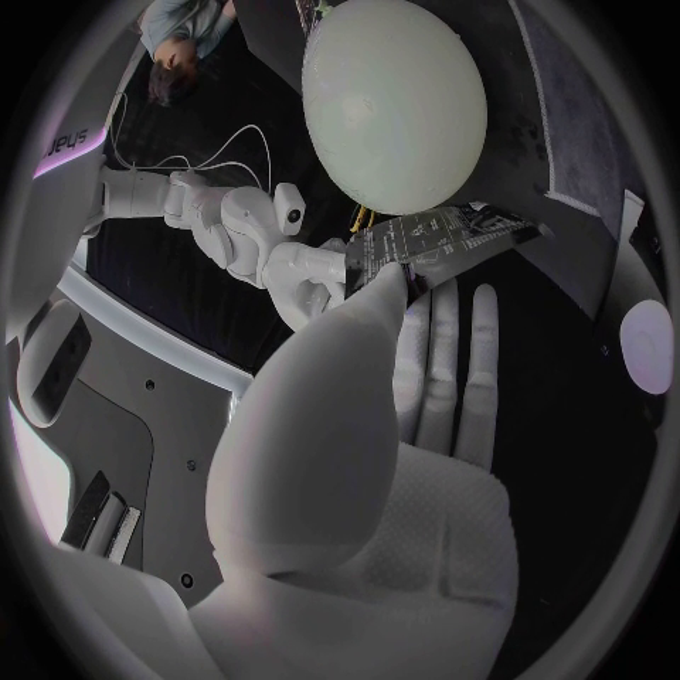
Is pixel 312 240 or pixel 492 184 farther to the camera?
pixel 312 240

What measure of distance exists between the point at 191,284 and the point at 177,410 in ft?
2.403

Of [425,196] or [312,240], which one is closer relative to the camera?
[425,196]

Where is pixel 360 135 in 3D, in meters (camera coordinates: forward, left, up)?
(0.096, -0.012, 0.106)

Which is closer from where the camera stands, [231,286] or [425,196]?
[425,196]

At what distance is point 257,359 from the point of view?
1.649m

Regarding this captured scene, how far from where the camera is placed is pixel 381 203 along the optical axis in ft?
0.450

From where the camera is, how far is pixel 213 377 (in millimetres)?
1373

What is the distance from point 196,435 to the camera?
42.55 inches

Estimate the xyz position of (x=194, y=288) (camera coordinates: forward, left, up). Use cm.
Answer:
(112.3, 105.4, 30.2)

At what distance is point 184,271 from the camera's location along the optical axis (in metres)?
1.029

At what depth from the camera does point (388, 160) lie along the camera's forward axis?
4.12 inches

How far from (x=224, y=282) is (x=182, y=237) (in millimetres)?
389

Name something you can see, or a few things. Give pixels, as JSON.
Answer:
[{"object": "small dark printed packet", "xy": [444, 234]}]

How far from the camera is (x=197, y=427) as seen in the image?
111.7 centimetres

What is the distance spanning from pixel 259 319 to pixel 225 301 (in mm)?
287

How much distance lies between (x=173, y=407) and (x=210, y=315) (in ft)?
2.047

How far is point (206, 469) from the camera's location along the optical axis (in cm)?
102.6
